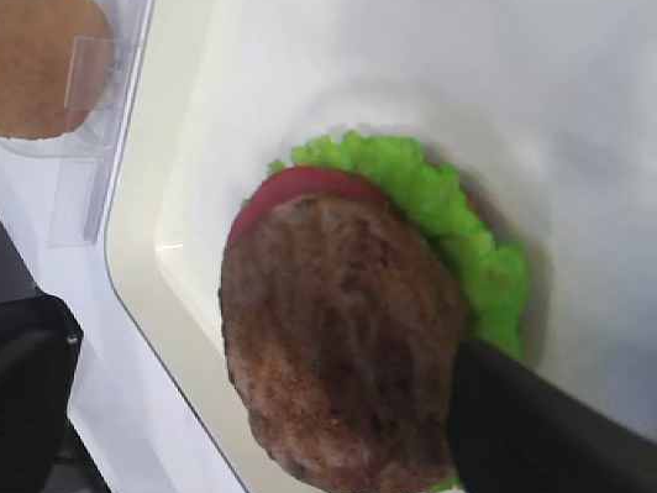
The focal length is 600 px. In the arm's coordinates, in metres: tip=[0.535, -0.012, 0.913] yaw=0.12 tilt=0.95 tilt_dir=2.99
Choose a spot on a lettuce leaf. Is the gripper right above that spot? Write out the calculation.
Lettuce leaf: pixel (490, 269)
Going straight down, the gripper lands at: (430, 321)
Offset right in the picture ≈ 0.007 m
Offset up in the picture ≈ 0.012 m
Picture right, in the arm's axes = (cos(yaw), sin(yaw)) = (cos(0.12), sin(0.12)) = (0.993, 0.120)
Picture up, in the arm's axes = (-sin(yaw), cos(yaw)) = (-0.120, 0.993)
Move = offset right · picture right + offset up · picture up = 0.007 · (0.993, 0.120) + 0.012 · (-0.120, 0.993) = (0.006, 0.013) m
Target = tip + move = (0.535, -0.012) + (0.006, 0.013) = (0.541, 0.001) m
Distance to move = √(0.006² + 0.013²) = 0.014 m
Lined up (within 0.02 m)? 0.014 < 0.02, so yes
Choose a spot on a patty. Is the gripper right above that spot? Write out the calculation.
Patty: pixel (345, 315)
Going straight down, the gripper lands at: (430, 321)
Offset right in the picture ≈ -0.015 m
Offset up in the picture ≈ 0.001 m
Picture right, in the arm's axes = (cos(yaw), sin(yaw)) = (cos(0.12), sin(0.12)) = (0.993, 0.120)
Picture up, in the arm's axes = (-sin(yaw), cos(yaw)) = (-0.120, 0.993)
Move = offset right · picture right + offset up · picture up = -0.015 · (0.993, 0.120) + 0.001 · (-0.120, 0.993) = (-0.015, -0.001) m
Target = tip + move = (0.535, -0.012) + (-0.015, -0.001) = (0.520, -0.013) m
Distance to move = √((-0.015)² + (-0.001)²) = 0.015 m
Lined up (within 0.02 m)? 0.015 < 0.02, so yes
